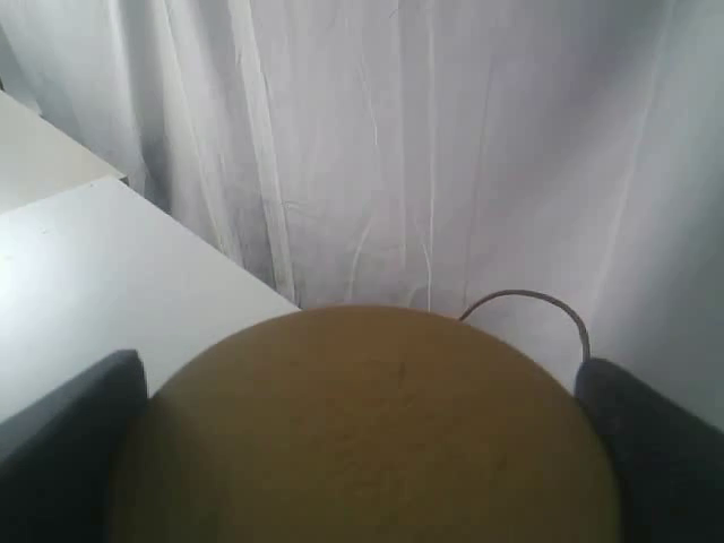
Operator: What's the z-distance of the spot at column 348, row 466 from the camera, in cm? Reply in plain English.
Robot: From the viewpoint of this photo, the spot at column 348, row 466 is 7.7 cm away.
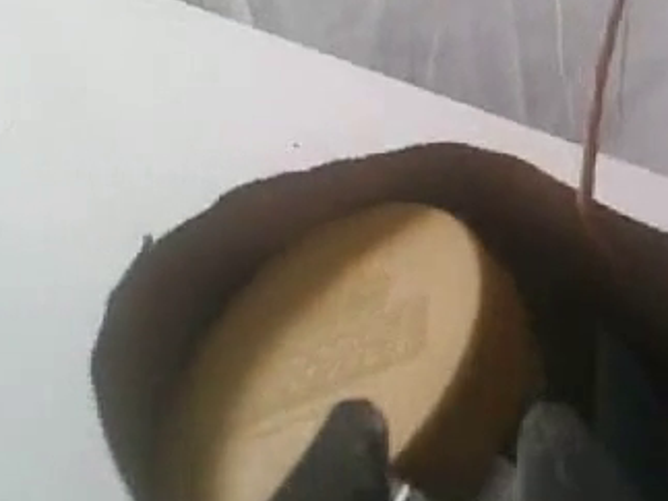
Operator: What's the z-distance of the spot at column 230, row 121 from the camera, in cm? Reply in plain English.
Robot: From the viewpoint of this photo, the spot at column 230, row 121 is 66.5 cm away.
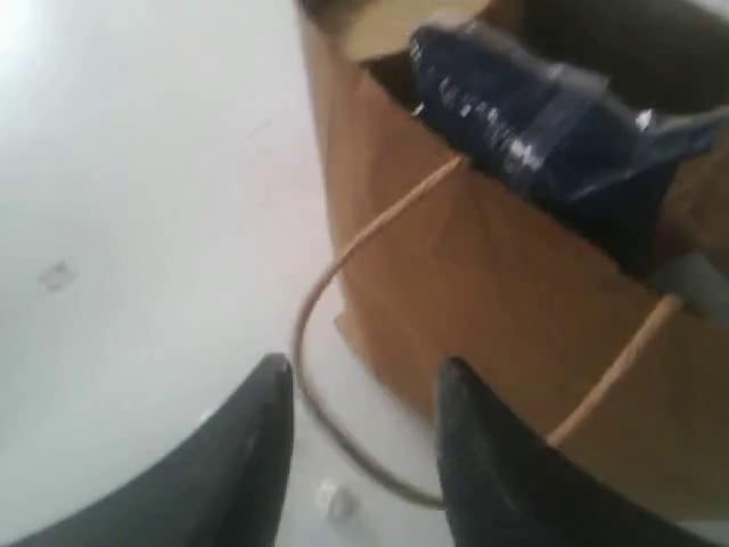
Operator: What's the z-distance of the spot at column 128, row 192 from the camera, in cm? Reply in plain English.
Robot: From the viewpoint of this photo, the spot at column 128, row 192 is 48.1 cm away.
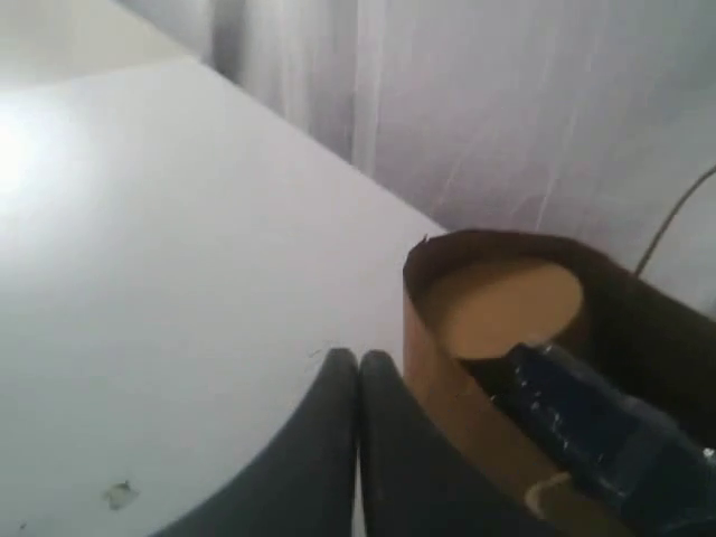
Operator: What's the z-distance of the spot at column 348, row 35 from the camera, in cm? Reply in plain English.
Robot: From the viewpoint of this photo, the spot at column 348, row 35 is 90.5 cm away.
